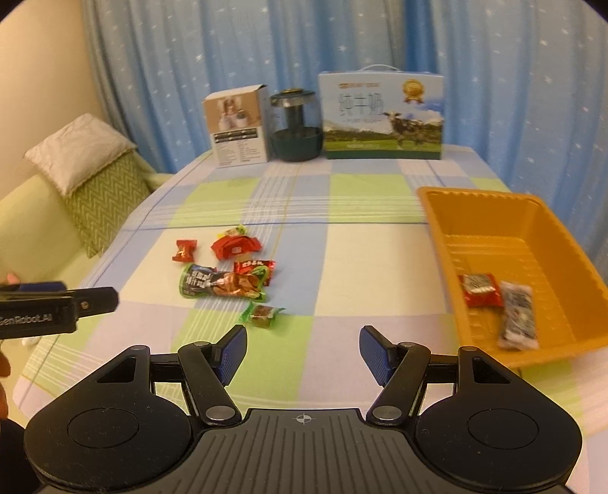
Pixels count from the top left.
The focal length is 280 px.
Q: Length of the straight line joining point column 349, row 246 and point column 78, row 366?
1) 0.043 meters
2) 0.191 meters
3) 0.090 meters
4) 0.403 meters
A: 4)
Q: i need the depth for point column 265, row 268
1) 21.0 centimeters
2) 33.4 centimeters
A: 2)
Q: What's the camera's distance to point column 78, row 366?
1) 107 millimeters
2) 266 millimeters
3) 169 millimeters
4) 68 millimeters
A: 2)
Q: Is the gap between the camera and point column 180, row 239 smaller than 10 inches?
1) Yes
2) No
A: 2)
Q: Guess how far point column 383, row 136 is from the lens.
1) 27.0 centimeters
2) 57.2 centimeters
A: 2)
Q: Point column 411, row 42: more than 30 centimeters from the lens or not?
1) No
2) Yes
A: 2)
